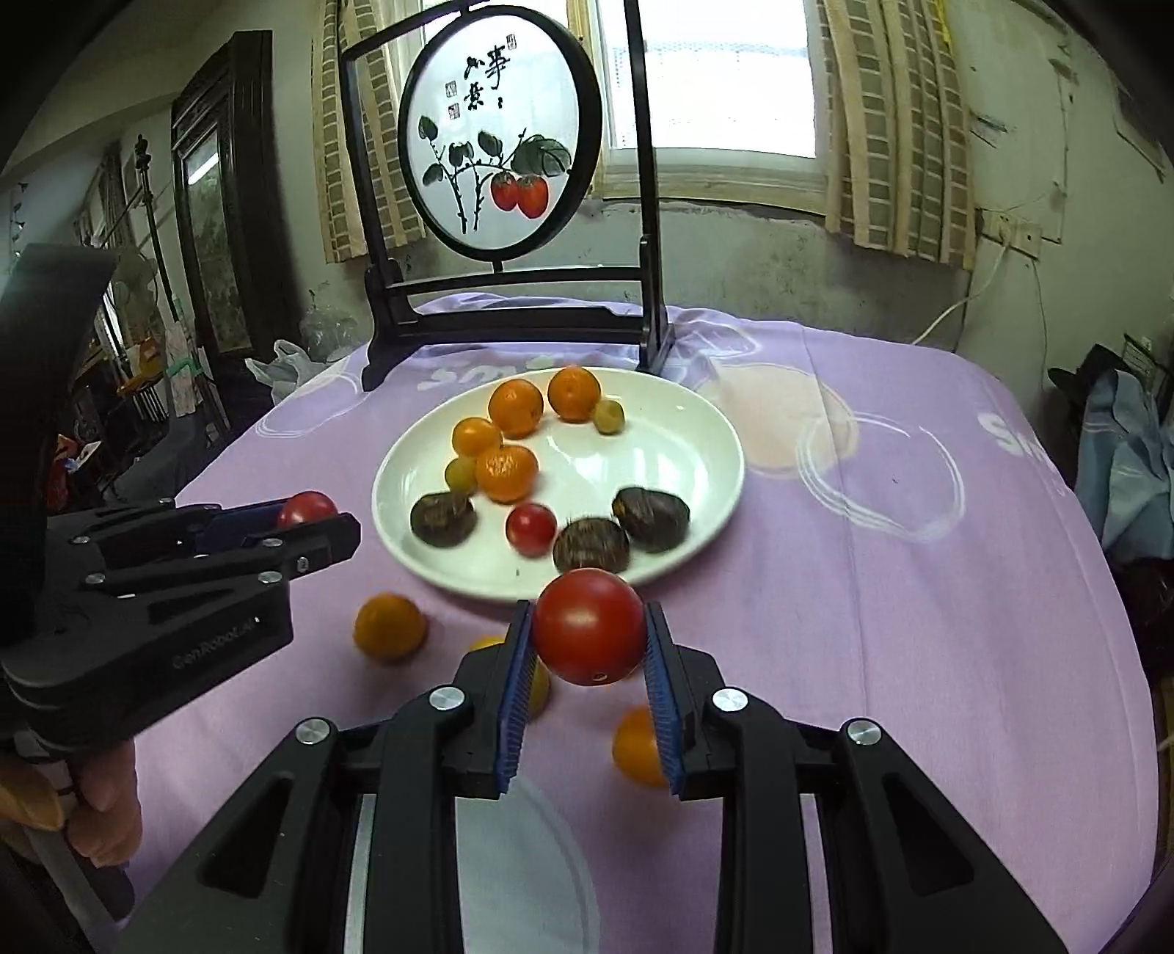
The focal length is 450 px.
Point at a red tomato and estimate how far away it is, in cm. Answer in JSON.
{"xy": [588, 617], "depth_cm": 10.3}
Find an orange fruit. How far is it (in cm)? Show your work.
Pixel: (515, 405)
Edge pixels: (498, 386), (536, 428)
Span in the image = √((536 - 498)² + (428 - 386)²) = 57 px
Real span ≈ 4.6 cm
Distance from the camera = focal length · real span / span in the image = 450 · 4.6 / 57 = 36.3 cm
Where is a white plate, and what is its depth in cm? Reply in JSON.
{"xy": [679, 445], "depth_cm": 33.8}
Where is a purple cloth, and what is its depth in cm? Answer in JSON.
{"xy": [907, 568], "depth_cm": 22.8}
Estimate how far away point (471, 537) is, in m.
0.28
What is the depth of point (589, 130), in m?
0.28
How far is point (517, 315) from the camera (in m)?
0.47
